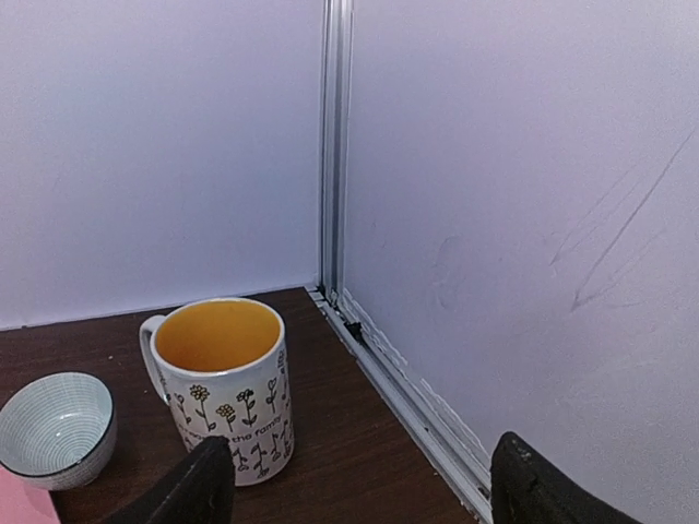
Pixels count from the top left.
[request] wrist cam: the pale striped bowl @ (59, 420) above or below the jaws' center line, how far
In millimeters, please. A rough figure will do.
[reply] down 129
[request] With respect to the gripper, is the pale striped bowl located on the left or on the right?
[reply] left
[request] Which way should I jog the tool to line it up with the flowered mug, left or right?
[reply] left
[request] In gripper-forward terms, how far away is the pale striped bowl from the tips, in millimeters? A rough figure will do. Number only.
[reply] 87
